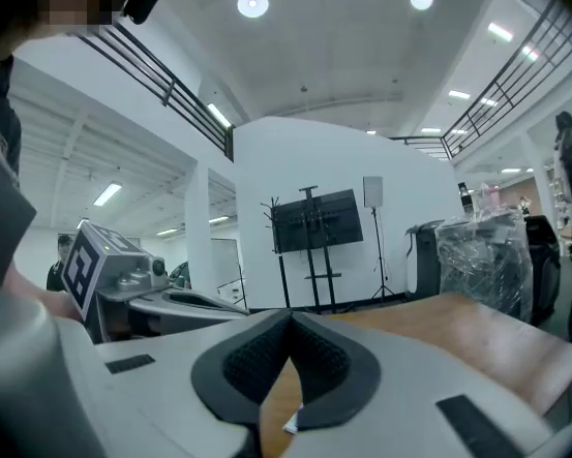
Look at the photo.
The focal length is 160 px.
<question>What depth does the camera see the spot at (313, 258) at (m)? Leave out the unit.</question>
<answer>2.20</answer>
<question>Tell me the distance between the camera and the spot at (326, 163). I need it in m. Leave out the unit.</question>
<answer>2.32</answer>
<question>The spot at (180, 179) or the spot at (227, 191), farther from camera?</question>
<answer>spot at (227, 191)</answer>
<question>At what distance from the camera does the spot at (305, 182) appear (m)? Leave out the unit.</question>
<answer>2.38</answer>
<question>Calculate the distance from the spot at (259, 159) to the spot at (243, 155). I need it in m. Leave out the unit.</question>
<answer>0.37</answer>
